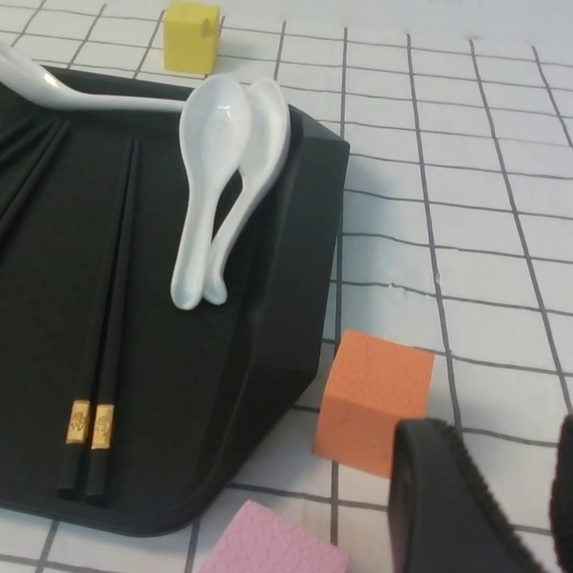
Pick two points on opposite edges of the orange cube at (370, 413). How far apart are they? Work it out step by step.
Physical size: about 5.0 cm
Edges: (355, 468), (391, 342)
Apparent size = sqrt((391 - 355)^2 + (468 - 342)^2) = 131 px
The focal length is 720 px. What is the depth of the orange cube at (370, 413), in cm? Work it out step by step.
Depth = focal length * physical size / apparent size = 720 * 5.0 / 131 = 27.5 cm
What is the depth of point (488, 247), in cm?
39.9
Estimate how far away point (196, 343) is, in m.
0.326
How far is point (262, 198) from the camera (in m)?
0.368
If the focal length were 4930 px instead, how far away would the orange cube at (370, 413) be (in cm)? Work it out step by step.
Depth = focal length * physical size / apparent size = 4930 * 5.0 / 131 = 188.2 cm
